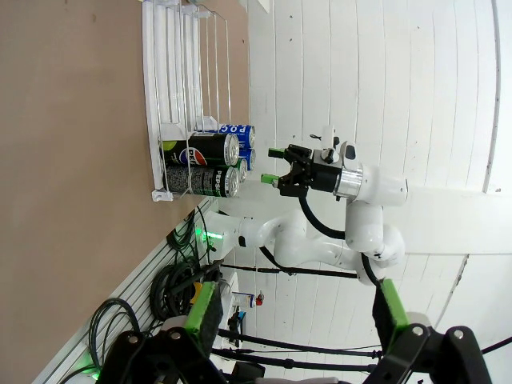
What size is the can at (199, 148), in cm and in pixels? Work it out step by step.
Actual size ≈ 13.4 cm
Edges: (162, 148), (238, 148)
Apparent size = 238 − 162 = 76 px
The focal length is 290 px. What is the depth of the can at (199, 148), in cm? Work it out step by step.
Depth = focal length × actual size ÷ apparent size = 290 × 13.4 ÷ 76 = 51.1 cm
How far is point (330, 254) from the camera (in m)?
0.973
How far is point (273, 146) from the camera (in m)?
2.010
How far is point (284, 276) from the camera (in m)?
2.289
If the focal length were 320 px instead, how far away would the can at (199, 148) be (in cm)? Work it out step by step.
Depth = focal length × actual size ÷ apparent size = 320 × 13.4 ÷ 76 = 56.4 cm
